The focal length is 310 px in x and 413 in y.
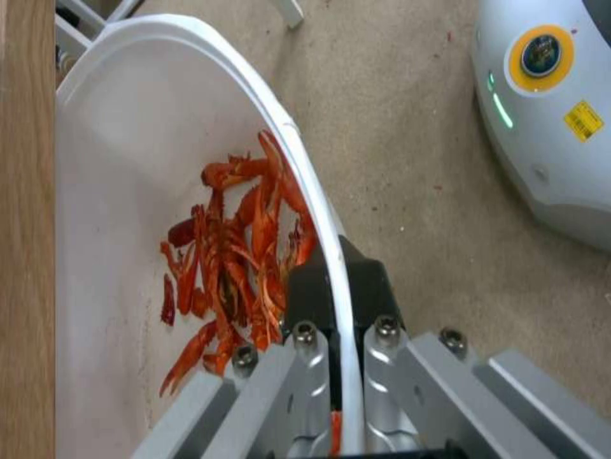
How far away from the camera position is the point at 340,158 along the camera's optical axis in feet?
2.879

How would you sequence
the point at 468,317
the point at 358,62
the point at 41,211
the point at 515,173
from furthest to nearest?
the point at 358,62, the point at 468,317, the point at 515,173, the point at 41,211

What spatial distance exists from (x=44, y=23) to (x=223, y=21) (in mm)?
1139

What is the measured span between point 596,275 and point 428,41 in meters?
0.539

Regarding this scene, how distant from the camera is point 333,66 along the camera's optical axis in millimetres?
929

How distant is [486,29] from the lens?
0.559m

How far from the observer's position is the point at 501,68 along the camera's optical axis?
1.693 feet

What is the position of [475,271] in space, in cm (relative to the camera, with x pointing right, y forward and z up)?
(38.4, 69.9, -6.5)

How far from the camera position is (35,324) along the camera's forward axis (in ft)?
0.402

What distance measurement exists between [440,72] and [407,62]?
9.0 cm

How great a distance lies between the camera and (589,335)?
60.0cm

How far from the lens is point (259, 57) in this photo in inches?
41.75

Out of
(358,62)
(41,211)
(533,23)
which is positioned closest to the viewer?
(41,211)

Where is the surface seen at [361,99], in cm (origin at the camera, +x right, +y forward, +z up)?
(16.1, 87.3, 27.8)

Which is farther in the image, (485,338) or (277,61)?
(277,61)

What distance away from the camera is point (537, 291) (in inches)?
25.32

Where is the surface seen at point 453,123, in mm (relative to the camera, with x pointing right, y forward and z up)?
(363, 756, 198)

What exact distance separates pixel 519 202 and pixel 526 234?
54 mm

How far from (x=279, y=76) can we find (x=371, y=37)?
30.3 cm

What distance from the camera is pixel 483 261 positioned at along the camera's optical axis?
0.693 m

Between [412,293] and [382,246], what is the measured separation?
113 millimetres

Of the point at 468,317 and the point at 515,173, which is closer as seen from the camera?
the point at 515,173

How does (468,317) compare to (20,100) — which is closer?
(20,100)
